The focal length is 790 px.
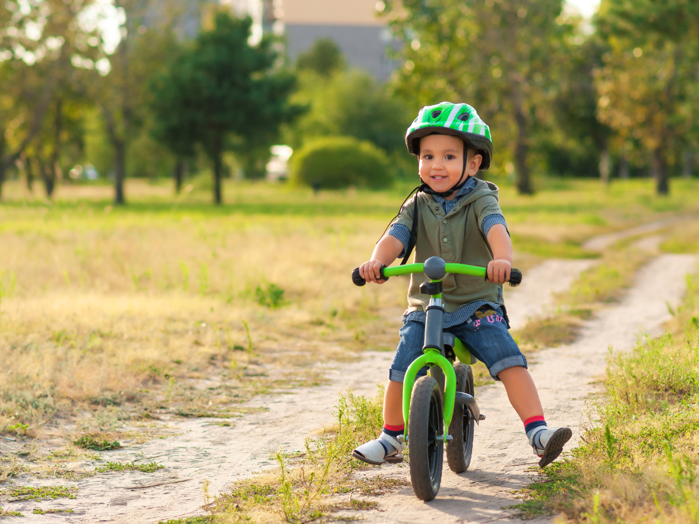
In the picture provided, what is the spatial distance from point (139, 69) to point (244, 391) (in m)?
28.3

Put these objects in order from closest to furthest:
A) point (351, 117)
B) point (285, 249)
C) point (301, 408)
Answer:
1. point (301, 408)
2. point (285, 249)
3. point (351, 117)

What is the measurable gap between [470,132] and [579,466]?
5.46 feet

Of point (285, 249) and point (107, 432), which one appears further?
point (285, 249)

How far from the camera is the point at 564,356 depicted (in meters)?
6.83

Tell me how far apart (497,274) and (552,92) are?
105 feet

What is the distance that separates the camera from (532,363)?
259 inches

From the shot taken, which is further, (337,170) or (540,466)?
(337,170)

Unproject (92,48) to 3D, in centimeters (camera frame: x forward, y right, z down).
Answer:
(3143, -1028, -854)

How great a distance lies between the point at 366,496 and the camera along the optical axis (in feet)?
12.2

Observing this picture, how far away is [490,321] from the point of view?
12.4 feet

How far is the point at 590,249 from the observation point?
54.2ft

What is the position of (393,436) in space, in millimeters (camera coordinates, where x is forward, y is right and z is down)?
(3831, 213, 842)

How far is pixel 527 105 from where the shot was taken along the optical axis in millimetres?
34693

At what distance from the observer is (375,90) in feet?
172

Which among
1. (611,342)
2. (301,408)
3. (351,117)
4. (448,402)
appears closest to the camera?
(448,402)

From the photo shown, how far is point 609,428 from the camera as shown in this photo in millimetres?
4070

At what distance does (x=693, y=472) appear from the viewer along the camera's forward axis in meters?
3.40

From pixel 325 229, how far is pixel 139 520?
41.8 ft

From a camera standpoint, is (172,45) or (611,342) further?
(172,45)

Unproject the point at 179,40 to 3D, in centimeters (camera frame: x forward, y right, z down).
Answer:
(3523, -760, -990)

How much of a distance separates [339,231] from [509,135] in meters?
20.0

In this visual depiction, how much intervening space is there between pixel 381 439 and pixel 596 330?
15.7 feet
